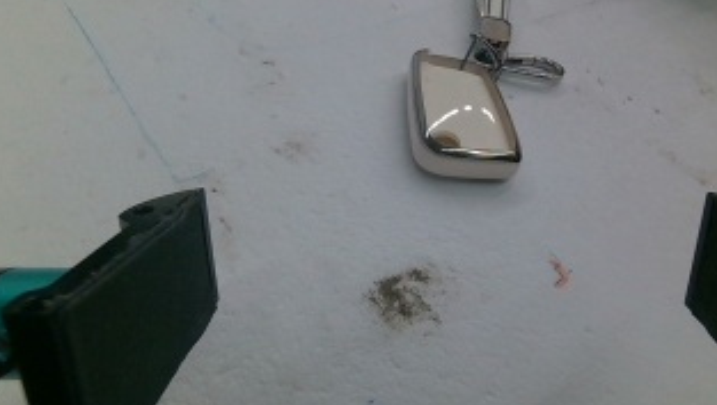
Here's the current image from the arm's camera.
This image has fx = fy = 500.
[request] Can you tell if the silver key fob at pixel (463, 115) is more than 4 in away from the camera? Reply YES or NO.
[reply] YES
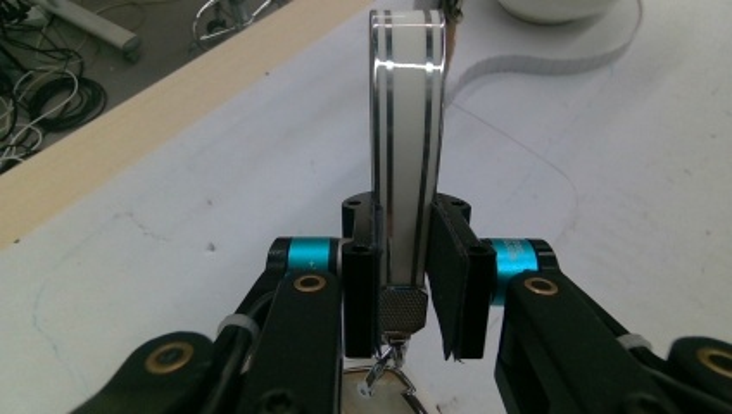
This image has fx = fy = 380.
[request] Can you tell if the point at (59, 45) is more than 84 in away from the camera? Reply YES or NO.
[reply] NO
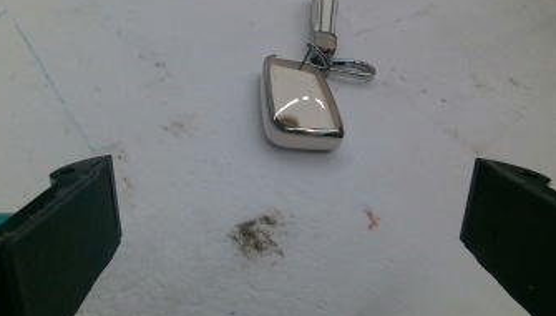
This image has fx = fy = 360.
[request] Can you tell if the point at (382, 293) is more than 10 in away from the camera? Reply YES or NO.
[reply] NO
